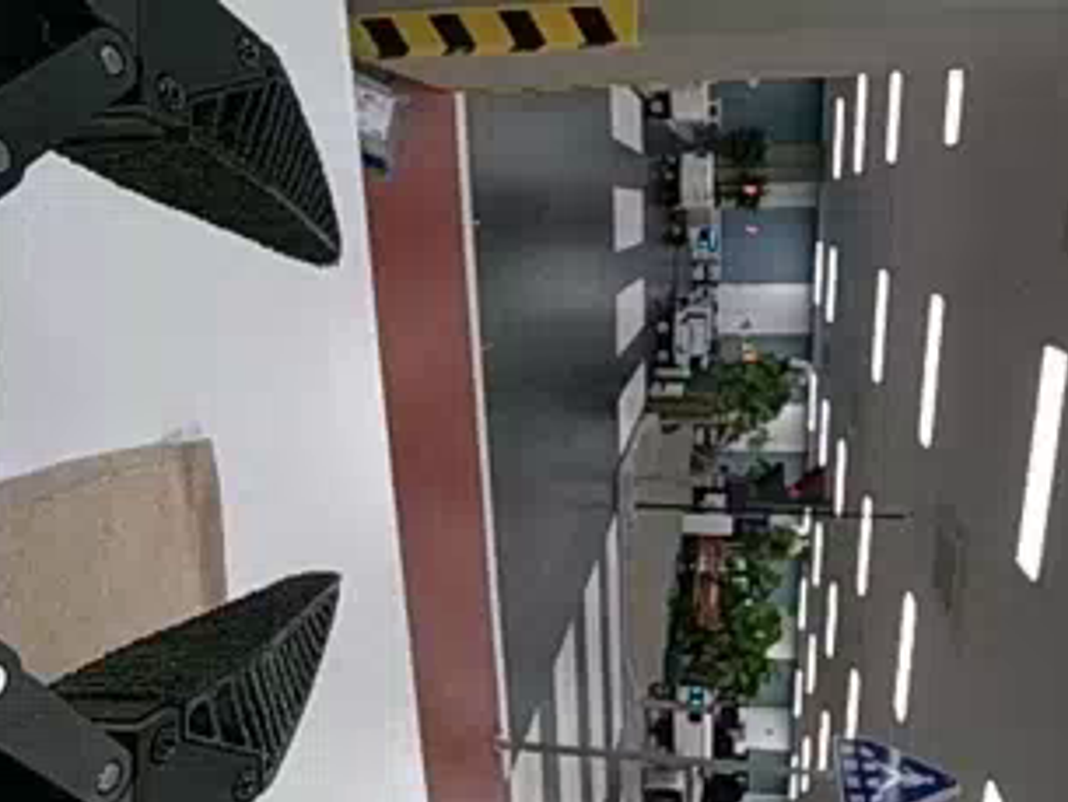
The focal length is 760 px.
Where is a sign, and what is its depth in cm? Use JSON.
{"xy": [894, 786], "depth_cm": 312.5}
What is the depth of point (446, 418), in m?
3.01
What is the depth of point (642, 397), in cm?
860.1
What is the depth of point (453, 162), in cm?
296.3
